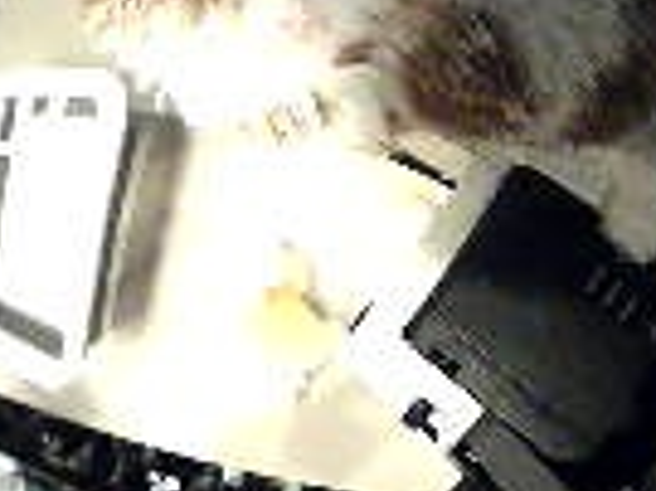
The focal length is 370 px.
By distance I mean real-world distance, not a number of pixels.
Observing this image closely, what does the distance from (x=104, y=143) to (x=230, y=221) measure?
0.172 m

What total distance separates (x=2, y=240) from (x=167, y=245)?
32.1 cm

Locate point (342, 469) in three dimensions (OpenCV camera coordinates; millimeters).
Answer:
(28, 281, 413)

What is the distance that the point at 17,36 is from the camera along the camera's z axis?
1.602 ft

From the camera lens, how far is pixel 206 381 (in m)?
0.439

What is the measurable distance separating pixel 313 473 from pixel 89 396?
37.1 cm

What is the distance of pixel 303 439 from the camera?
0.421 metres

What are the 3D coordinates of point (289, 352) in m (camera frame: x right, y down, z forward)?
(-0.037, 0.106, 0.355)

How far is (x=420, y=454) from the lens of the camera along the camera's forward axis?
1.322 ft

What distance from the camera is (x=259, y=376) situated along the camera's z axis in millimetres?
430

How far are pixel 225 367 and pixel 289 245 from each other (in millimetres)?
176

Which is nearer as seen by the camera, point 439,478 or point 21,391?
point 439,478

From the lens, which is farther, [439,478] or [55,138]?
[55,138]

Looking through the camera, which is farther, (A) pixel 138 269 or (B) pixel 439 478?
(A) pixel 138 269

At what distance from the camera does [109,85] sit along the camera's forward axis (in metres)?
0.326

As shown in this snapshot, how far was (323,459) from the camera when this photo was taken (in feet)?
1.367

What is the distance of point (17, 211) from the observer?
17.82 inches

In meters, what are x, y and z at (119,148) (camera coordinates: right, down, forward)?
(-0.228, -0.119, 0.370)

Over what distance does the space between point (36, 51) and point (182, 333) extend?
22.06 inches

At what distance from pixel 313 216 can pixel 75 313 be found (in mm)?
290

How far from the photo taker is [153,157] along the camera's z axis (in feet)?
1.485
